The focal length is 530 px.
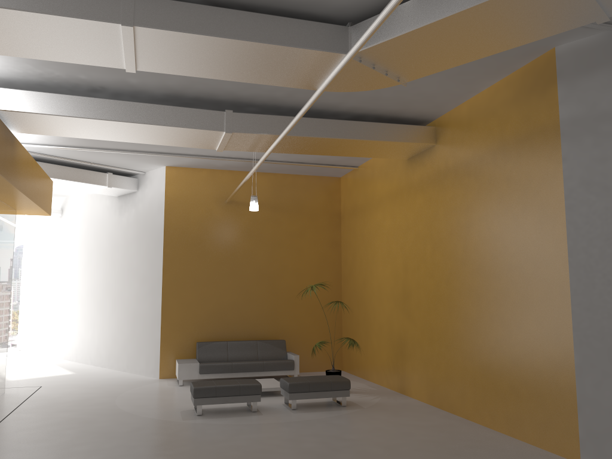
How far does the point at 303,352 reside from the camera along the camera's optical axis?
11.9m

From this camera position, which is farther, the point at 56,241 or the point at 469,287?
the point at 56,241

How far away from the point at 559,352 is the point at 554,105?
2.74 metres

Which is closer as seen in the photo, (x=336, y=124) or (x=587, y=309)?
(x=587, y=309)

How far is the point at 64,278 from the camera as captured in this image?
14.7 metres

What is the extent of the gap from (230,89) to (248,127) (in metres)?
0.60

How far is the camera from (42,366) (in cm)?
1288

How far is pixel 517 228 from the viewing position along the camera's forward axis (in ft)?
21.3

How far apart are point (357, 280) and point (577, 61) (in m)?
6.62

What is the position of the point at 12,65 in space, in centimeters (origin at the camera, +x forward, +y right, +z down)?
(643, -356, -199)

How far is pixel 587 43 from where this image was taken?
575cm

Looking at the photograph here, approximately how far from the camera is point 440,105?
783 cm

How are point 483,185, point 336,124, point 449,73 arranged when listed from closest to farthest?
point 449,73
point 483,185
point 336,124

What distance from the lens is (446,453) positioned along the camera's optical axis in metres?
5.82

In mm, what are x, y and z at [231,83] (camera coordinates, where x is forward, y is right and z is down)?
(7014, -985, -1926)

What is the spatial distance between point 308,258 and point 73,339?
6800 mm

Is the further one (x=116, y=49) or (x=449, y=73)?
(x=449, y=73)

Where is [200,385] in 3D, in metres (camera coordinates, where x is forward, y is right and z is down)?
(7.74, -1.54, 2.28)

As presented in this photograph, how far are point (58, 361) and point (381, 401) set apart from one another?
9.40 meters

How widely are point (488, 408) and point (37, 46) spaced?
263 inches

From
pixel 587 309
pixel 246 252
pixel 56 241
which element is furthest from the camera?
pixel 56 241

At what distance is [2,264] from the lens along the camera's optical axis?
901 centimetres

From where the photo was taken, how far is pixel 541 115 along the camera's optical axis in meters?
6.16
